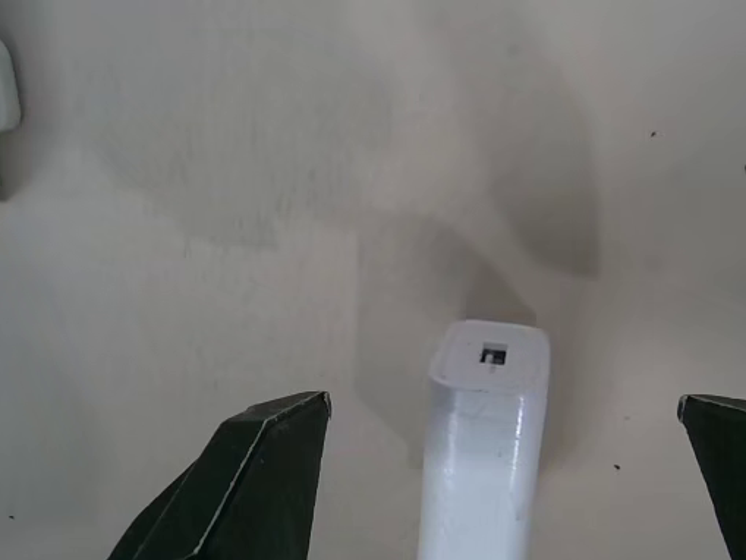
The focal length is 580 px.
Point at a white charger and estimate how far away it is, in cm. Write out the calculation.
Location: (484, 456)
Edges: (424, 452), (538, 461)
Size in pixels = sqrt((538 - 424)^2 + (461 - 452)^2) = 114 px
True size: about 2.4 cm
Depth = focal length * true size / size in pixels = 580 * 2.4 / 114 = 12.2 cm
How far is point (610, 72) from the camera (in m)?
0.12
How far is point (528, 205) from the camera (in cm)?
13.5
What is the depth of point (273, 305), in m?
0.15
